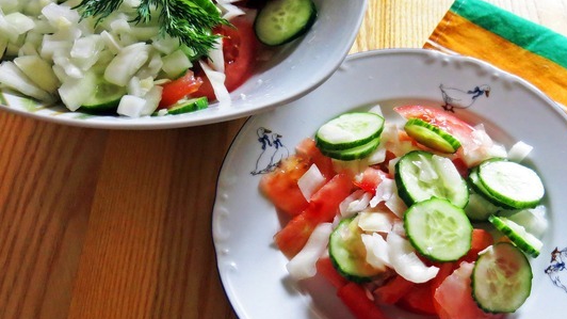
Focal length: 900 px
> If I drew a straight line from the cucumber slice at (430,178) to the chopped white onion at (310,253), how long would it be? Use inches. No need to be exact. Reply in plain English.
Between the cucumber slice at (430,178) and the chopped white onion at (310,253), the distance is 3 in.
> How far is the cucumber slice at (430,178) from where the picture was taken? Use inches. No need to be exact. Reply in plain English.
Judging by eye, the cucumber slice at (430,178) is 19 in from the camera.
